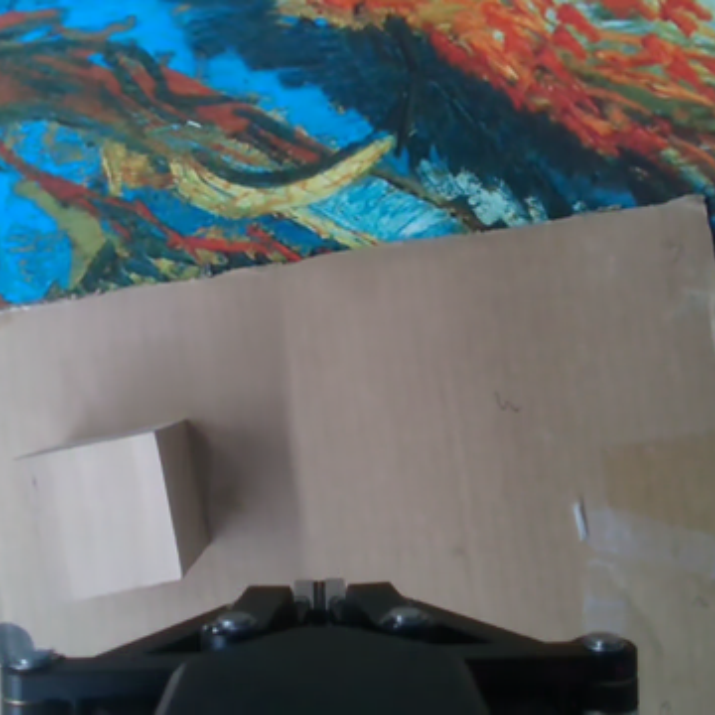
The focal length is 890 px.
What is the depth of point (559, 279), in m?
0.41
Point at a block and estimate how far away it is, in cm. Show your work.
Pixel: (118, 511)
Edge pixels: (43, 531), (198, 497)
Size in pixels = sqrt((198 - 43)**2 + (531 - 497)**2) = 159 px
True size ~ 6.7 cm
Distance = focal length * true size / size in pixels = 890 * 6.7 / 159 = 37.5 cm
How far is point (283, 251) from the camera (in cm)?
42.1
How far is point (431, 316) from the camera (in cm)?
41.6
